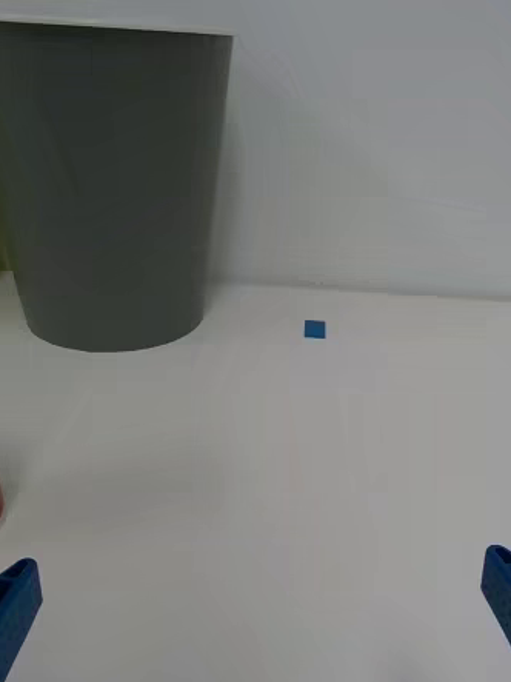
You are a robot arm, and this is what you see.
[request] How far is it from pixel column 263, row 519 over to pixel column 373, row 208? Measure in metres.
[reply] 0.387
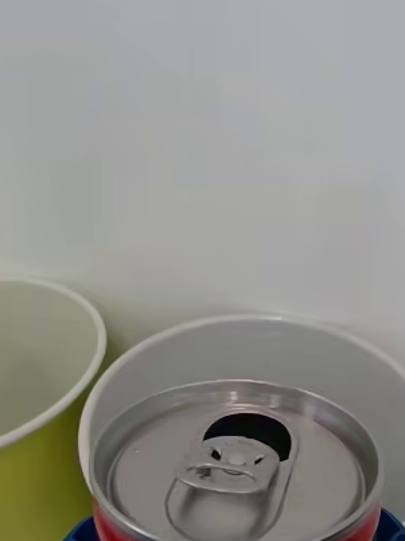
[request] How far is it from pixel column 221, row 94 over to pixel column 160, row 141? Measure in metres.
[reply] 0.049
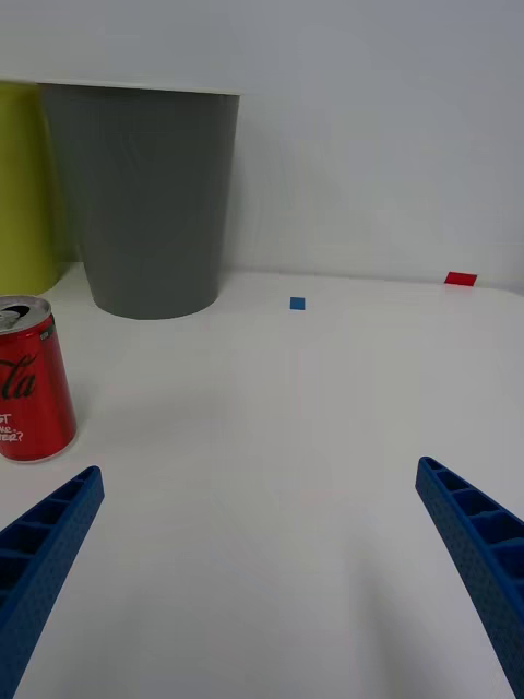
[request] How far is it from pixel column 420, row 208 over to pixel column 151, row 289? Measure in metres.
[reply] 0.382
